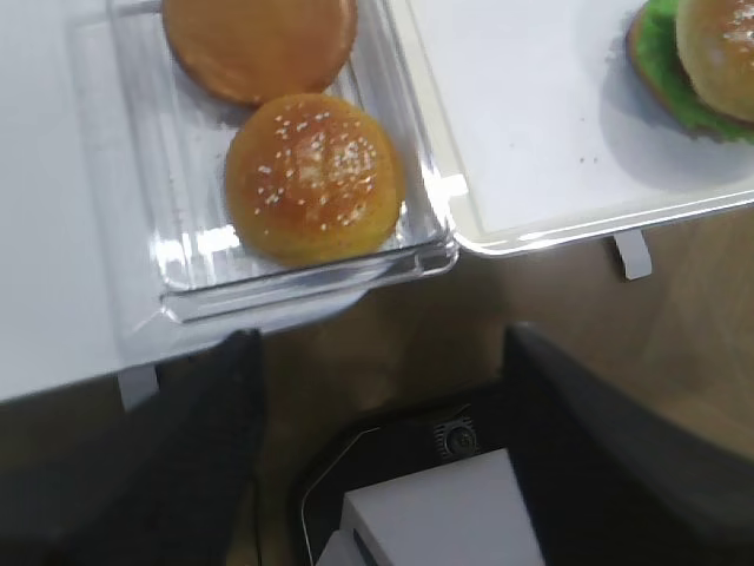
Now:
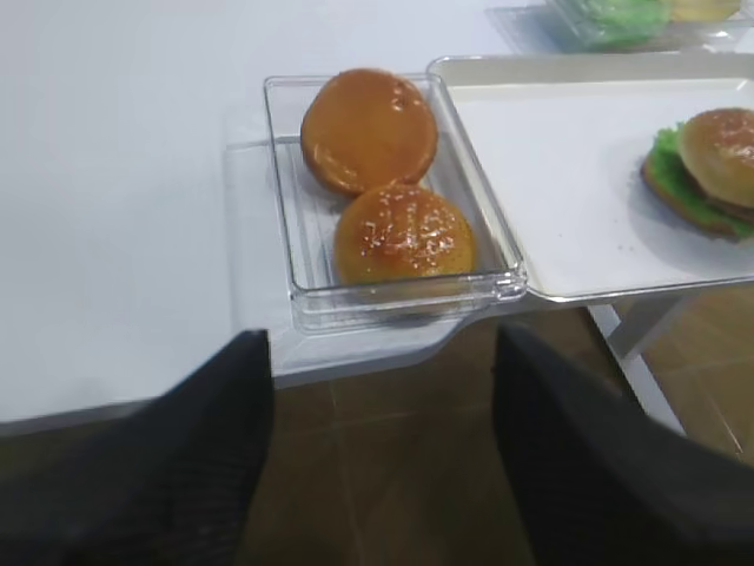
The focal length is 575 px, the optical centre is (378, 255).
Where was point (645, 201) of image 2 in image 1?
[623, 84]
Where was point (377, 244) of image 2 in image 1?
[274, 200]
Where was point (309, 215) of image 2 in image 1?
[192, 131]
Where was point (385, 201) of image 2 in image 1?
[284, 132]
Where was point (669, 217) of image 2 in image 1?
[649, 108]
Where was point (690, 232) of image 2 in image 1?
[671, 130]
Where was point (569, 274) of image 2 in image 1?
[517, 200]
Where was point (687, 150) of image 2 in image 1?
[686, 37]
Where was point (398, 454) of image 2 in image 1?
hidden
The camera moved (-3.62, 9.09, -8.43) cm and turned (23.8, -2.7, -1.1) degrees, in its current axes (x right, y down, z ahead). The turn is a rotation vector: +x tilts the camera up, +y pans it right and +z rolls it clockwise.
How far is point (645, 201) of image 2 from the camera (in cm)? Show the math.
Same point in image 1: (623, 84)
Lens distortion: small
Without the rotation = (623, 84) rotated by (-23.8, 2.7, 1.1) degrees = (648, 332)
Shift in y = 332 − 201 = 131 px
Pixels from centre = 332 − 255 = 77 px
Depth = (focal length × move down − pixels from centre × move ahead) ÷ shift = (575 × 9.09 − 77 × (-8.43)) ÷ 131 = (5226.75 − (-649.11)) ÷ 131 = 5875.86 ÷ 131 = 44.9 cm
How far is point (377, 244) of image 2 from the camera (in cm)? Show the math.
Same point in image 1: (274, 200)
Lens distortion: small
Without the rotation = (274, 200) rotated by (-23.8, 2.7, 1.1) degrees = (297, 443)
Shift in y = 443 − 244 = 199 px
Pixels from centre = 443 − 255 = 188 px
Depth = (focal length × move down − pixels from centre × move ahead) ÷ shift = (575 × 9.09 − 188 × (-8.43)) ÷ 199 = (5226.75 − (-1584.84)) ÷ 199 = 6811.59 ÷ 199 = 34.2 cm
